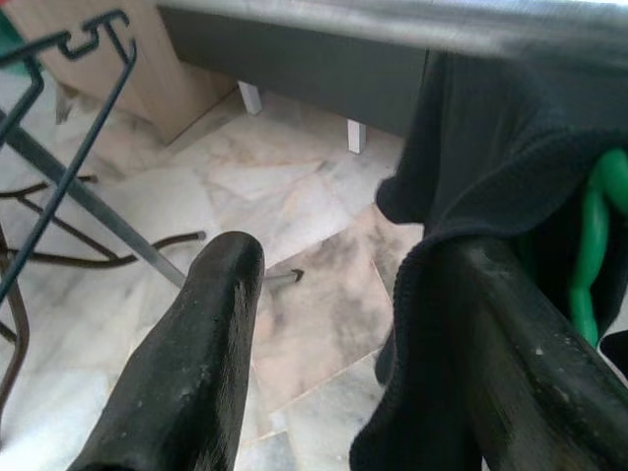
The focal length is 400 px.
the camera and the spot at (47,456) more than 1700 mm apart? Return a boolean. false
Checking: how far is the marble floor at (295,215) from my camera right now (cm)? 99.8 cm
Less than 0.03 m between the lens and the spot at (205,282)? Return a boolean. false
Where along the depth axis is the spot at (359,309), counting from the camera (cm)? 85.9 cm
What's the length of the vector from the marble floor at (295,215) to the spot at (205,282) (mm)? 928 mm
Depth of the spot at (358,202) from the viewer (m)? 1.007 m
